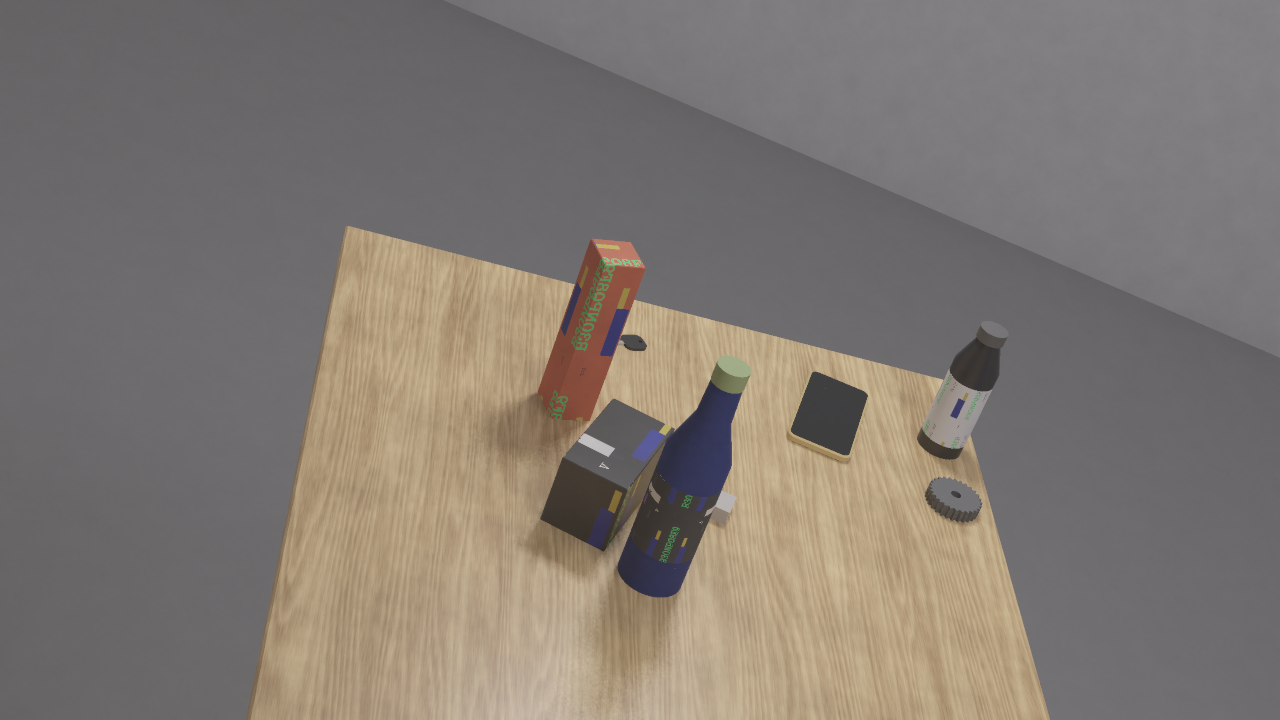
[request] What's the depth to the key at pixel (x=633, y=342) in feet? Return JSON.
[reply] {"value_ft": 6.9}
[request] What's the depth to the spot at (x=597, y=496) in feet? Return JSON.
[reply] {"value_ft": 5.8}
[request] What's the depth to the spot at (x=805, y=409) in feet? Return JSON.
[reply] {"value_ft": 6.9}
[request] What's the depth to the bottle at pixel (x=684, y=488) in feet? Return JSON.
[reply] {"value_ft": 5.6}
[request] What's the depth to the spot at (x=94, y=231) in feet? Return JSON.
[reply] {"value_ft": 11.6}
